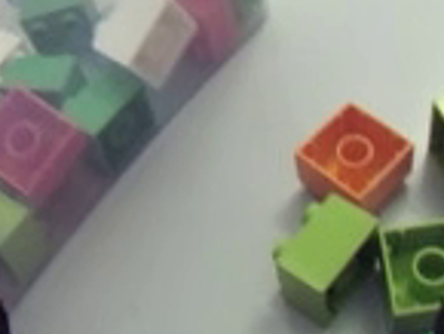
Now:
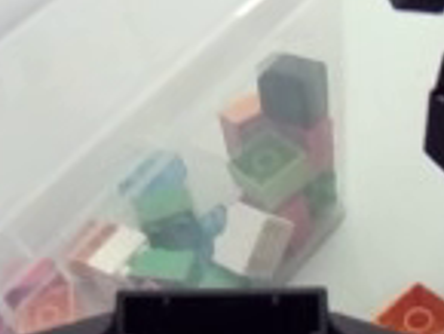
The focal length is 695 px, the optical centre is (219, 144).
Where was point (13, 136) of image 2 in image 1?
out of view
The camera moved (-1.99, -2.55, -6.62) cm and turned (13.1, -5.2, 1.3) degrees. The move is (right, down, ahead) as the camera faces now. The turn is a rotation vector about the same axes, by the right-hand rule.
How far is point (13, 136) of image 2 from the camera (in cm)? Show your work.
Match in image 1: out of view, so can't triangulate
Depth by eye ≈ 38.0 cm
